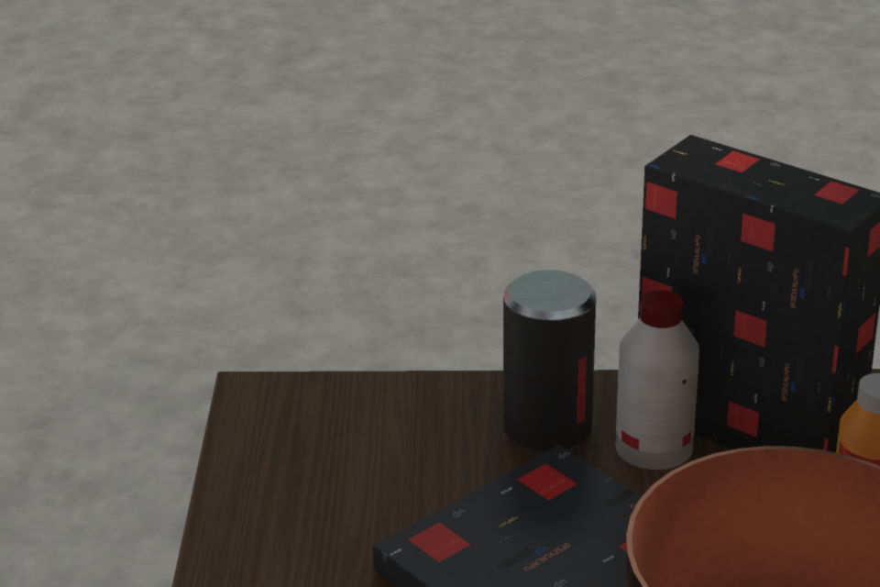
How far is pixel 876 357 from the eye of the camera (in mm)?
3001

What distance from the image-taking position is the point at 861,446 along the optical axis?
4.125 ft

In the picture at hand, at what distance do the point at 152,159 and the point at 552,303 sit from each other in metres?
2.42

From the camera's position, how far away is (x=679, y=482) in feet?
3.84

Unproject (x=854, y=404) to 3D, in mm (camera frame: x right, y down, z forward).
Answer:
(280, 75, 1269)

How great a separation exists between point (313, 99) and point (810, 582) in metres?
2.74

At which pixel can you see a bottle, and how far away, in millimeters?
[657, 385], 1320 millimeters

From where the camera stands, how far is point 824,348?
1.28 metres

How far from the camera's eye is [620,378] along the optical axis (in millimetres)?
1343

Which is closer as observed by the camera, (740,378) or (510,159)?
(740,378)

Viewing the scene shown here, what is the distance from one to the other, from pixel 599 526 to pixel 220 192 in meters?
2.33

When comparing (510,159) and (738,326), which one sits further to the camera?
(510,159)

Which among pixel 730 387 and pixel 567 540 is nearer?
pixel 567 540

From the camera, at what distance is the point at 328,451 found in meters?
1.38

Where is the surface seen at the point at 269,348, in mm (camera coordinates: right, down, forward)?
(-278, 89, 3055)

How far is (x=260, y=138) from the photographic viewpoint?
3.71 meters

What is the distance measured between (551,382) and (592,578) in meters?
0.17

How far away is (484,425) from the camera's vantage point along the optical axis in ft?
4.62

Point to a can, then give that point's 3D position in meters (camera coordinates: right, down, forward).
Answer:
(548, 359), at (0.077, 0.047, 1.329)
